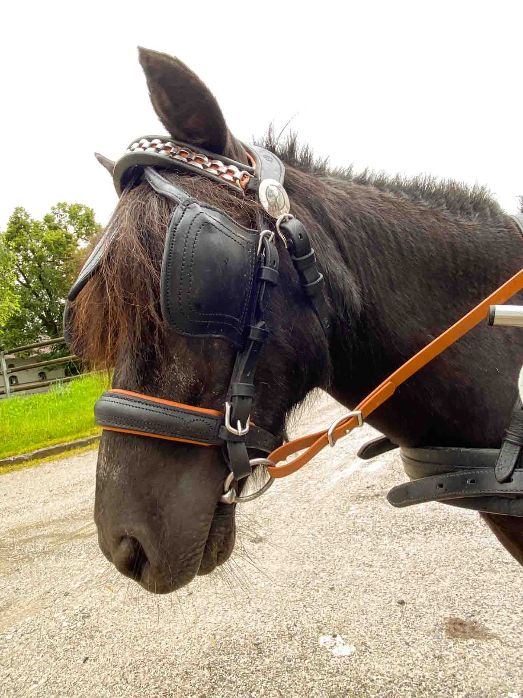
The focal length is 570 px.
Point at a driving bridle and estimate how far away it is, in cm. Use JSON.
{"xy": [211, 295], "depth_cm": 61.9}
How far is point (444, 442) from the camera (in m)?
0.76
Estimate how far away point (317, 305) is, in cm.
67.6
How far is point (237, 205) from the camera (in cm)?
66.6
